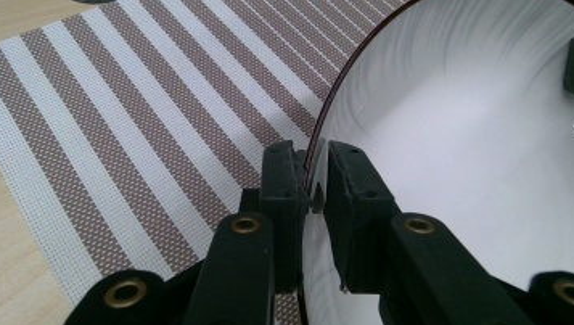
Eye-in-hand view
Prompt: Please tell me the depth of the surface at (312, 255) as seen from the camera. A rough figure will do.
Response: 10 centimeters

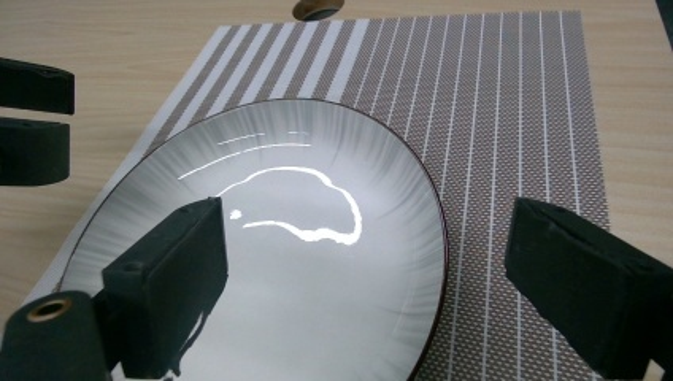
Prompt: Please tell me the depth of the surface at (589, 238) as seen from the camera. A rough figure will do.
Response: 7 centimeters

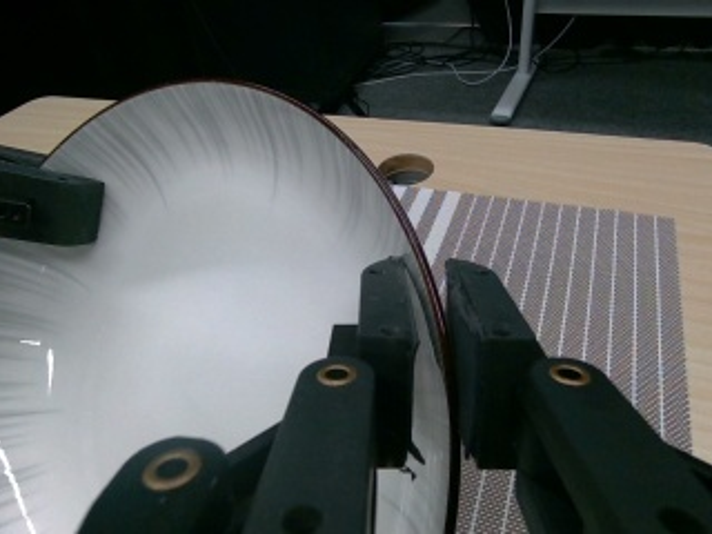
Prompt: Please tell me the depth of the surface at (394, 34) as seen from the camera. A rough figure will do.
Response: 223 centimeters

